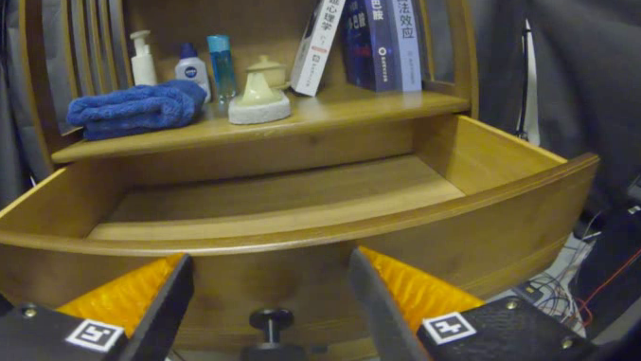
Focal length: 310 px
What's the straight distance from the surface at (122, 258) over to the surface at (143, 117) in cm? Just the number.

26.8

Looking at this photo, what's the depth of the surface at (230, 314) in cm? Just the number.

16.2

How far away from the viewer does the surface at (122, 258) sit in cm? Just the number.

13.8

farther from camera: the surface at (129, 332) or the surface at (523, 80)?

surface at (523, 80)

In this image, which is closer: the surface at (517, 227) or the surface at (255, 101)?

surface at (517, 227)

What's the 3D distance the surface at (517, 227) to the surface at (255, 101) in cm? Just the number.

29.2

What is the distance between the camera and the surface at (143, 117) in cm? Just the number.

33.5

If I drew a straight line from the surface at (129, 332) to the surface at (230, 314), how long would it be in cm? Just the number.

9.6

